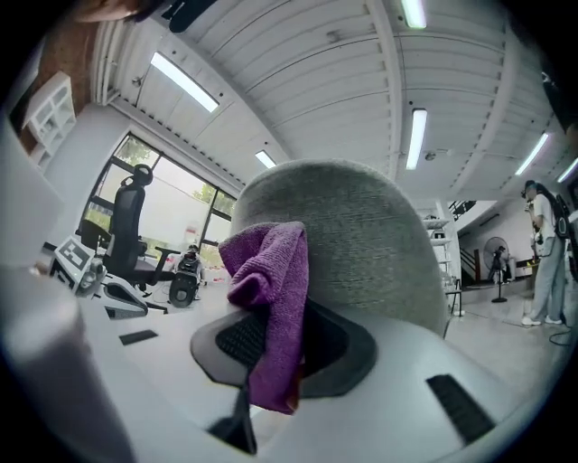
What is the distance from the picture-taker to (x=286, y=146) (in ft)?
7.96

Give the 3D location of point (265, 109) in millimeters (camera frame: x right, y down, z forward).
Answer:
(-365, -1891, 1753)

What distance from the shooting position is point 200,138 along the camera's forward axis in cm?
232.4

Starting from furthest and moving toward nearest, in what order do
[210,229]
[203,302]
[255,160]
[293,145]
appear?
1. [210,229]
2. [255,160]
3. [293,145]
4. [203,302]

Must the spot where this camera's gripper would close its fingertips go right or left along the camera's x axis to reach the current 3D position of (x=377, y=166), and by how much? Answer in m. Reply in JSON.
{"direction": "right", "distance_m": 1.926}

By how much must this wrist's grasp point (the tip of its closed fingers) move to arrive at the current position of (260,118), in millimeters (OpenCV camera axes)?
(-441, -1789, 1688)

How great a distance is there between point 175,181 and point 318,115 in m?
3.46

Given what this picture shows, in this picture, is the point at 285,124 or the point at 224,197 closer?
the point at 285,124

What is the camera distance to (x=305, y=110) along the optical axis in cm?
171.6

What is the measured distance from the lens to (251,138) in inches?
92.65

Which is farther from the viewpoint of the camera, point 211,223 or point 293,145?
point 211,223

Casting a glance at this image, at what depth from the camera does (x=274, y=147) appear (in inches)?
99.90

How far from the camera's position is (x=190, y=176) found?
299.3 cm

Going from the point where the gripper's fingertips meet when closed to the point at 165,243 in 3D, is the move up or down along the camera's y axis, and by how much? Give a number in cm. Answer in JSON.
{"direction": "down", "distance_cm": 30.4}

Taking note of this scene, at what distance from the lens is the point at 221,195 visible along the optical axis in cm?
380.7

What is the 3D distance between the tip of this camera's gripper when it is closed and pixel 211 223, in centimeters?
405.7

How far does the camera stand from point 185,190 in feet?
9.68

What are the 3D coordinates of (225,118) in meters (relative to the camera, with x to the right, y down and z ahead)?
(-1.132, -1.956, 1.913)

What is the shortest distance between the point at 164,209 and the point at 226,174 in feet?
5.93

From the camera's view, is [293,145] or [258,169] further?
[258,169]

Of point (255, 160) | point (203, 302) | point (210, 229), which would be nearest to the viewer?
point (203, 302)

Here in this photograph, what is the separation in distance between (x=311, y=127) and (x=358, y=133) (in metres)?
0.82

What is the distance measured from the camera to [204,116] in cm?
182.1

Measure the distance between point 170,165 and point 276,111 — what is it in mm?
2809

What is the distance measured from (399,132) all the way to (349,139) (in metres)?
0.87

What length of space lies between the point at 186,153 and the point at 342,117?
10.795 feet

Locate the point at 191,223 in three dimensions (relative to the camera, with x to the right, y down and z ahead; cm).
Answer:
(-203.1, -10.2, 248.1)
